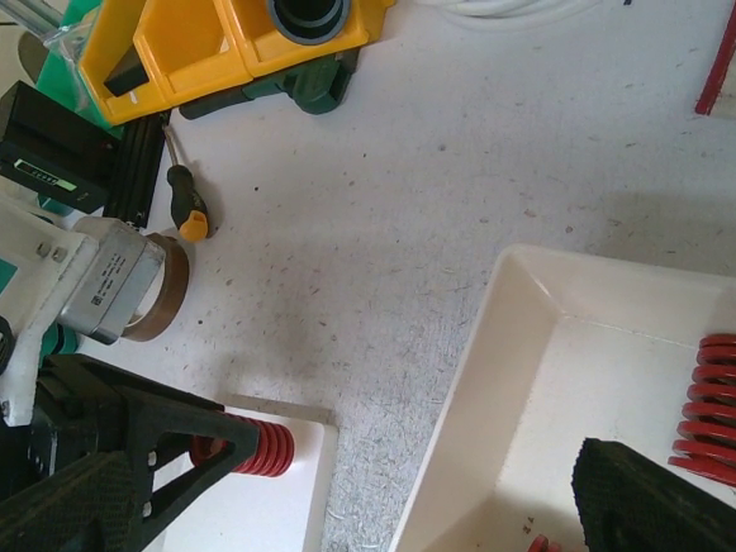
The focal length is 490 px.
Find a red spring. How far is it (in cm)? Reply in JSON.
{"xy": [272, 458], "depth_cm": 26.0}
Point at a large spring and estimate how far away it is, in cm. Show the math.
Position in the image: (712, 448)
Endpoints: (708, 337), (708, 476)
Size in pixels = 476 - 337 = 139 px
Real size: about 5.2 cm
Depth = focal length * real size / size in pixels = 490 * 5.2 / 139 = 18.3 cm
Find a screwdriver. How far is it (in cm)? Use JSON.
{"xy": [188, 209], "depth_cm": 42.3}
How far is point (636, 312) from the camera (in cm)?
20.0
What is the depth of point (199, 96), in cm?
47.2
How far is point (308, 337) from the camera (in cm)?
33.5
